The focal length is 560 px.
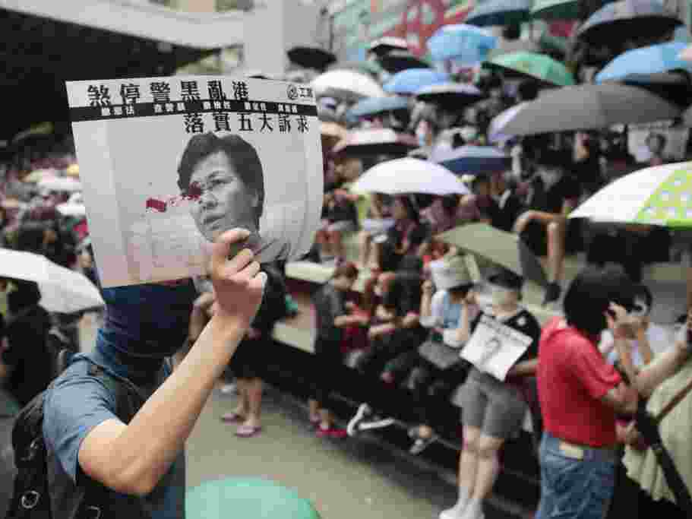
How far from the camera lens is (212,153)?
109cm

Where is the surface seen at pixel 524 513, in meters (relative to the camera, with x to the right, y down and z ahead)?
(1.34, 1.91, 4.24)

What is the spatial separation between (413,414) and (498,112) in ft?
14.9

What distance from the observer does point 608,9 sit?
542 centimetres

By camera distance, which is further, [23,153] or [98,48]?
[23,153]

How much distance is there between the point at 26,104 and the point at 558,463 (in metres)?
38.6

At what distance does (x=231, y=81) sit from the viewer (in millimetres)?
1120

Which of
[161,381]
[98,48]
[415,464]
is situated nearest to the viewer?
[161,381]

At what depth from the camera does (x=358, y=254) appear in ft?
25.5

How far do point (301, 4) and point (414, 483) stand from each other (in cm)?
1552

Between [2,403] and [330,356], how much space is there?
11.9 feet

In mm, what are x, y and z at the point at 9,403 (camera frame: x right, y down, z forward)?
(-2444, 1043, 4011)

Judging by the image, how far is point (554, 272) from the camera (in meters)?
5.02

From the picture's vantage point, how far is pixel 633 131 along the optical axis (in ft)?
20.5

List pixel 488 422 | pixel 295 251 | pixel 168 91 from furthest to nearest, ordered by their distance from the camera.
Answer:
pixel 488 422 > pixel 295 251 > pixel 168 91

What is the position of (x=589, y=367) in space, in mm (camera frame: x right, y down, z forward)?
(1147, 508, 2658)

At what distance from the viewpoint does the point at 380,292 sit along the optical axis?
5282mm

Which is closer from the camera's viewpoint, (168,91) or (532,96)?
(168,91)

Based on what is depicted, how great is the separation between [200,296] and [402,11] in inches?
356

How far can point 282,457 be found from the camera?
5199 mm

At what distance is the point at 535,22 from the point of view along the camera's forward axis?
8.74 m

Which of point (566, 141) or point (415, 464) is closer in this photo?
point (415, 464)

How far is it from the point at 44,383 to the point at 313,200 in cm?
357
